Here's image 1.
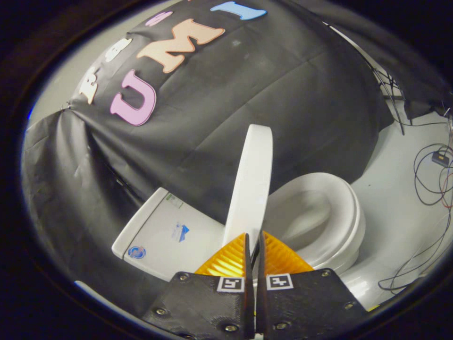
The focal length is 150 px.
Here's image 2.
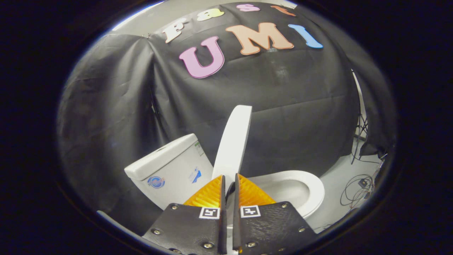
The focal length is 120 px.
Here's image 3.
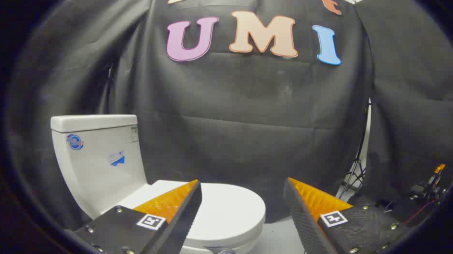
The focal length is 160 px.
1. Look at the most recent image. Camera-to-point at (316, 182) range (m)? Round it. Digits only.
0.74
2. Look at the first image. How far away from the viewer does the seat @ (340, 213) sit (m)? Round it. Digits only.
0.24
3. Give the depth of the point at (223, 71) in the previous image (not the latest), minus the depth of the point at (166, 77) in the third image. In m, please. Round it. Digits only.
-0.16
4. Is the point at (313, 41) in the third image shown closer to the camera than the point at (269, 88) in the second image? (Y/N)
N
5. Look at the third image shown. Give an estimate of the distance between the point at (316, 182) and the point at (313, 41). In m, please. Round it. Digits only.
0.94
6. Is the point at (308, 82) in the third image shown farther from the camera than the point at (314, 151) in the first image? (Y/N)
Y
